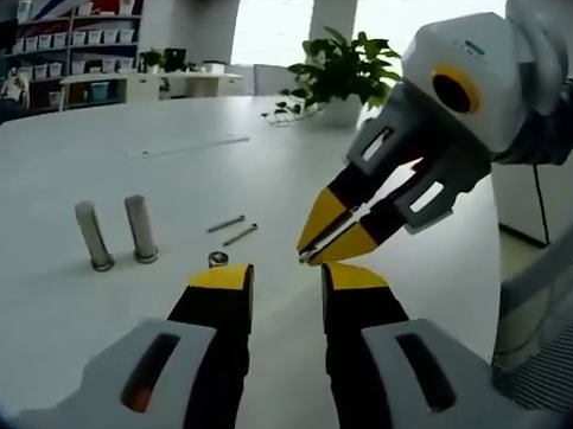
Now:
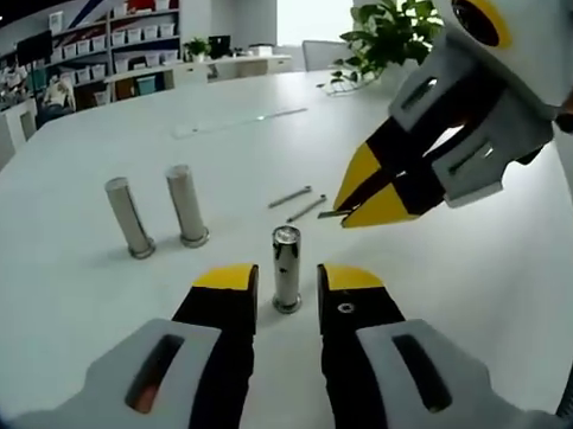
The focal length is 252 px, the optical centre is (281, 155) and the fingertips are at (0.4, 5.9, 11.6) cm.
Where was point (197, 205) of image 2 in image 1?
[149, 227]
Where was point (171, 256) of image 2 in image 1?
[128, 270]
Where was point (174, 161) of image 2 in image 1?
[128, 183]
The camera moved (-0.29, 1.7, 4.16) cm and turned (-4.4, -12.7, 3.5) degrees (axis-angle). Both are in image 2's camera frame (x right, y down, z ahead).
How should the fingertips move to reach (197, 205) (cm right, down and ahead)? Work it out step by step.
Match in image 1: (149, 227)
Lens distortion: too large to triangulate
Depth by eye ~ 18.3 cm
Right of the camera ~ -6.4 cm
Down from the camera ~ 3.9 cm
Offset = (right, down, depth) - fingertips = (-6.4, 3.9, 18.3) - (0.4, 5.9, 11.6) = (-6.8, -2.0, 6.7) cm
Between the fingers? no
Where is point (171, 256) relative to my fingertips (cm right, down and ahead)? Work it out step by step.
Match in image 1: (128, 270)
Lens distortion: too large to triangulate
Depth by eye ~ 17.2 cm
Right of the camera ~ -8.6 cm
Down from the camera ~ 7.9 cm
Offset = (right, down, depth) - fingertips = (-8.6, 7.9, 17.2) - (0.4, 5.9, 11.6) = (-9.0, 2.0, 5.6) cm
Between the fingers? no
